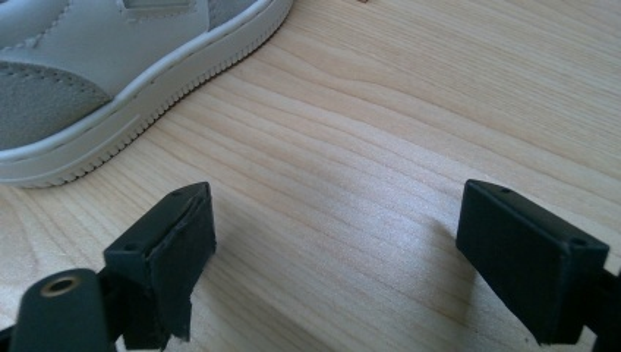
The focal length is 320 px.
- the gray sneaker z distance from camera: 4 inches
